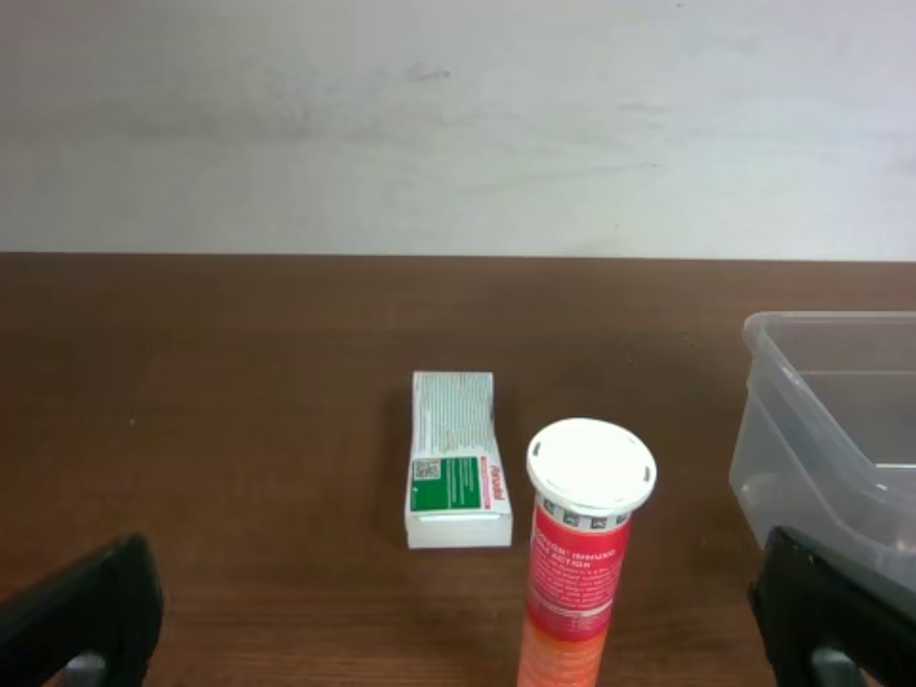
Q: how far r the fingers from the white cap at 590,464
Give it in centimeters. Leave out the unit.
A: 7.5
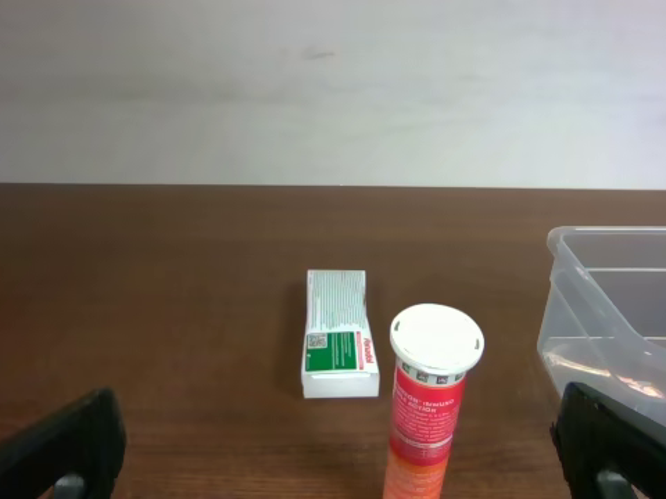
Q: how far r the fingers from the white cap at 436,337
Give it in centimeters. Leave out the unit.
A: 7.5
